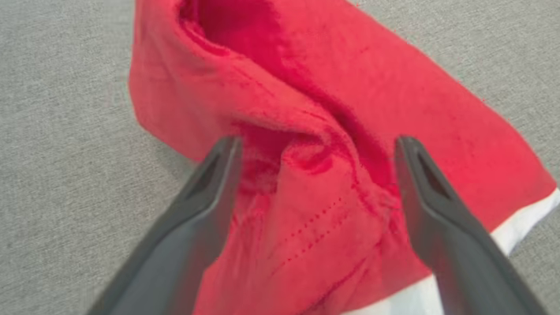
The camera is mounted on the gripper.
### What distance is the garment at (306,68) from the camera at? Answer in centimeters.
Close to 11.6 cm.

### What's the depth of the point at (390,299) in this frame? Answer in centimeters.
The depth is 11.1 cm.

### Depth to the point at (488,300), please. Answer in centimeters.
Somewhere near 6.2 cm.

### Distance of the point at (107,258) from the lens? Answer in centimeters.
About 19.2 cm.

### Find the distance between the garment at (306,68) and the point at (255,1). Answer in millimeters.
26 mm

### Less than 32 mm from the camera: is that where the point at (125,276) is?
Nope

